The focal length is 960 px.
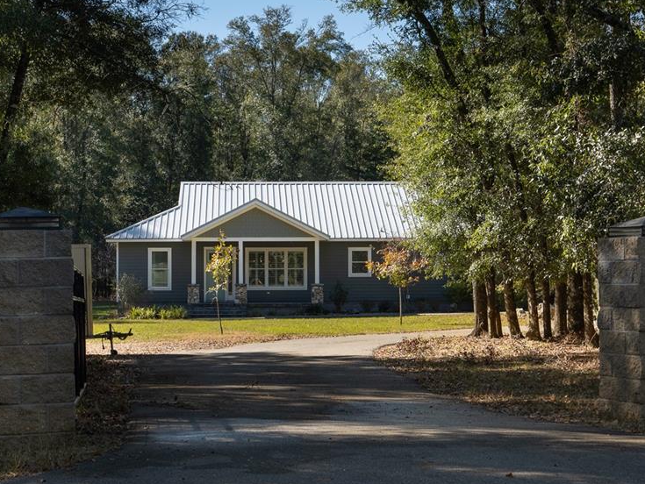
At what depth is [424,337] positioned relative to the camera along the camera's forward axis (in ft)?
83.5

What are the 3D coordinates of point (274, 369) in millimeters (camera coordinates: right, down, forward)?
(-812, 2144, 16171)

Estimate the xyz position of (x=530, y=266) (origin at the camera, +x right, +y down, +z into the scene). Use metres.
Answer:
(4.21, 0.49, 19.70)

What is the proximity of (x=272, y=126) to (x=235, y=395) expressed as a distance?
41.8 meters

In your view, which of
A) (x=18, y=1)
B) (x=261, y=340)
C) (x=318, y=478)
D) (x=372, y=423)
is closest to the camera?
(x=318, y=478)

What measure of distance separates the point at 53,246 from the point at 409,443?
11.0ft

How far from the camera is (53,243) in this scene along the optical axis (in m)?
7.79

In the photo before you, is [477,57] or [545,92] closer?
[545,92]

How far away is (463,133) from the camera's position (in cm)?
1949

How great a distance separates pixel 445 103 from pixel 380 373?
659cm

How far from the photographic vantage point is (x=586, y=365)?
16.0 metres

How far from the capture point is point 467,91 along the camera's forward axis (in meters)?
19.6

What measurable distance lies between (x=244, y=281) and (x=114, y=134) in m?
17.7

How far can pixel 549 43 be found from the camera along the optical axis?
18.1 meters

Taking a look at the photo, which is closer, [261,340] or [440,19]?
[440,19]

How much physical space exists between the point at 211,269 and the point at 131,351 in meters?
7.89

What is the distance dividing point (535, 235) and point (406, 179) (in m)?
5.22

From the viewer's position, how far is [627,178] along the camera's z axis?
1397 centimetres

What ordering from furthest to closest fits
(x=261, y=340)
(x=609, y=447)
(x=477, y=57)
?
(x=261, y=340), (x=477, y=57), (x=609, y=447)

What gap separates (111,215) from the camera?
163 feet

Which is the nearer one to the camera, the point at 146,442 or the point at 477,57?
the point at 146,442

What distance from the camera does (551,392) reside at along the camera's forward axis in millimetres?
12504

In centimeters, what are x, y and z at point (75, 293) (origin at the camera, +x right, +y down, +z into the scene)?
(-280, 58, 1080)
